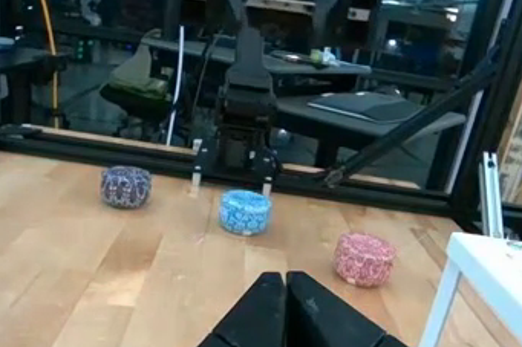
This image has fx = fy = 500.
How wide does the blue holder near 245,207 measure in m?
about 0.059 m

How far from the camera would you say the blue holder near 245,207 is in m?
about 0.593 m

